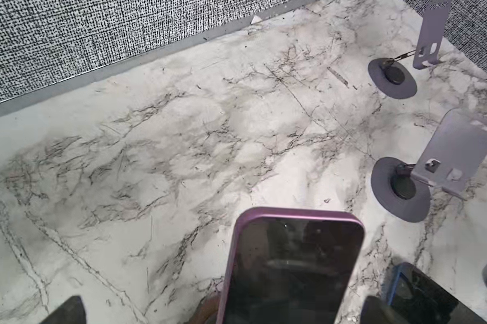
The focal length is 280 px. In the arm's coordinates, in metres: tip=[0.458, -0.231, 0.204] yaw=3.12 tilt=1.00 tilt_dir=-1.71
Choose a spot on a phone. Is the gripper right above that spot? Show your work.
Phone: at (293, 254)
Going straight down, the gripper lands at: (182, 316)
Gap right in the image ≈ 0.044 m
Gap up in the image ≈ 0.024 m
Image right, in the arm's axes = (cos(yaw), sin(yaw)) = (cos(3.12), sin(3.12)) = (-1.000, 0.022)
Image up, in the arm's axes = (-sin(yaw), cos(yaw)) = (-0.022, -1.000)
Move = gap right × image right + gap up × image up = 0.044 × (-1.000, 0.022) + 0.024 × (-0.022, -1.000) = (-0.045, -0.023) m
Goal = tip + move = (0.458, -0.231) + (-0.045, -0.023) = (0.413, -0.254) m
Distance to move = √((-0.045)² + (-0.023)²) = 0.051 m
Lined up (within 0.02 m)? 0.051 ≥ 0.02, so no
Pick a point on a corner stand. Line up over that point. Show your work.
Corner stand: at (467, 133)
Going straight down, the gripper lands at: (182, 316)
Gap right in the image ≈ 0.281 m
Gap up in the image ≈ 0.156 m
Image right, in the arm's axes = (cos(yaw), sin(yaw)) = (cos(3.12), sin(3.12)) = (-1.000, 0.022)
Image up, in the arm's axes = (-sin(yaw), cos(yaw)) = (-0.022, -1.000)
Move = gap right × image right + gap up × image up = 0.281 × (-1.000, 0.022) + 0.156 × (-0.022, -1.000) = (-0.284, -0.150) m
Goal = tip + move = (0.458, -0.231) + (-0.284, -0.150) = (0.174, -0.381) m
Distance to move = √((-0.284)² + (-0.150)²) = 0.321 m
Lined up to begin with (within 0.02 m)? 0.321 ≥ 0.02, so no
